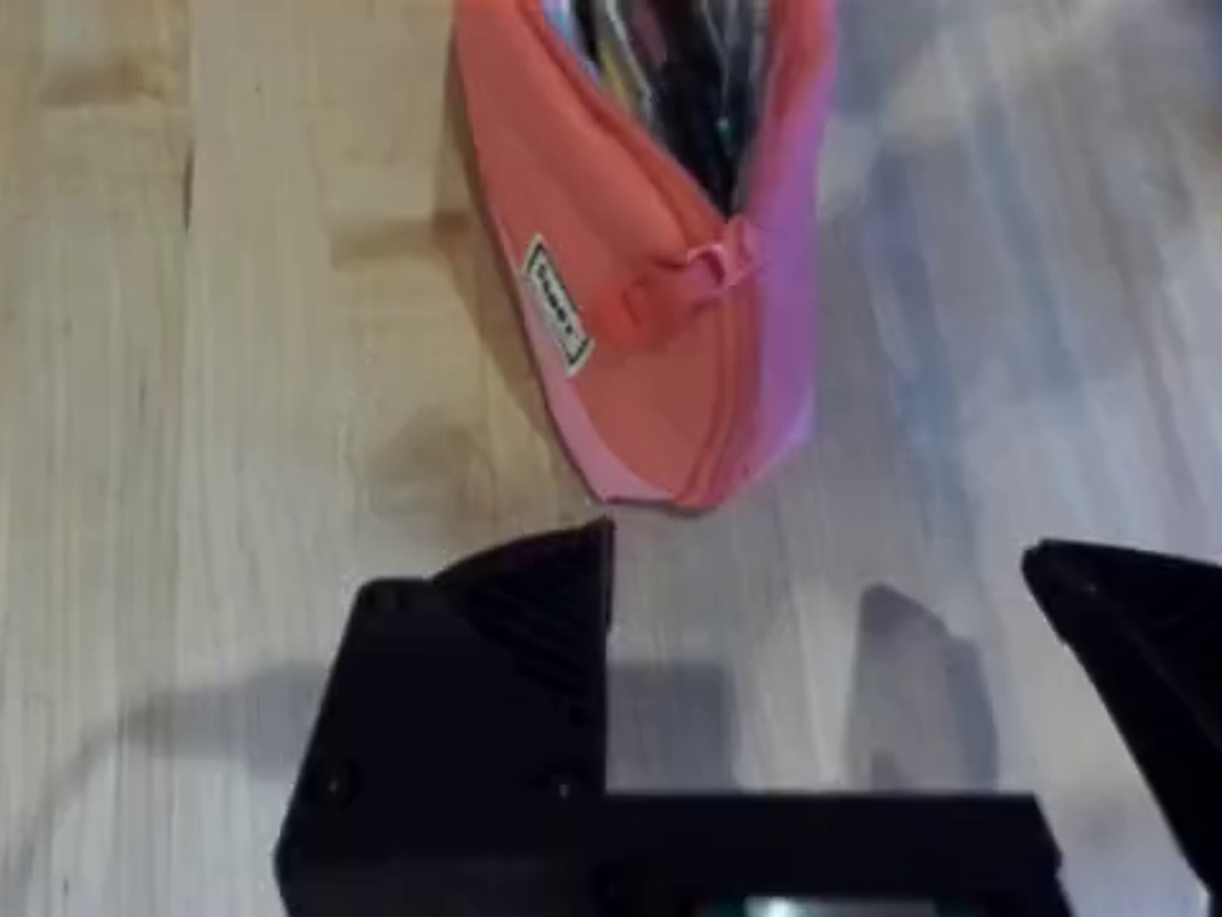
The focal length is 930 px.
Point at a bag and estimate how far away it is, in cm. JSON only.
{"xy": [668, 289], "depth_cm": 21.8}
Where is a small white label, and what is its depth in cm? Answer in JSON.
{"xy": [551, 291], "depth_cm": 25.9}
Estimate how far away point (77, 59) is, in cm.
30.2
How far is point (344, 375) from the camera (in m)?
0.286
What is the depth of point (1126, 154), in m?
0.346
